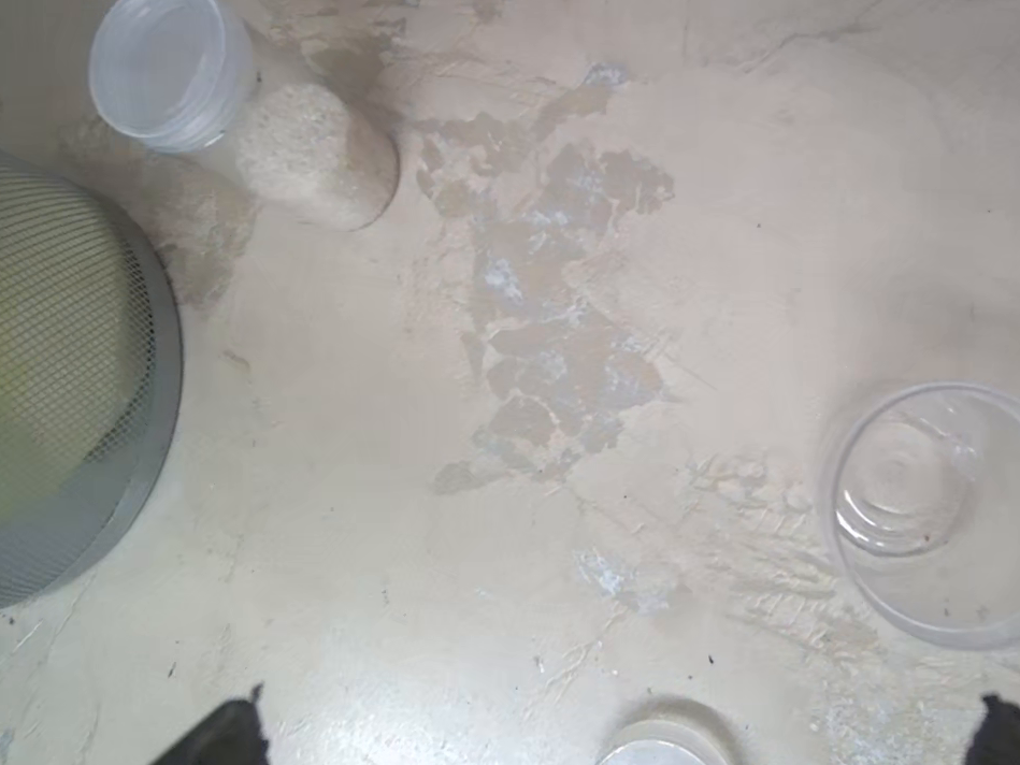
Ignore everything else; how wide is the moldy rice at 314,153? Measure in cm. 5.1
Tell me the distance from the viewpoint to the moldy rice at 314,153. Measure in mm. 300
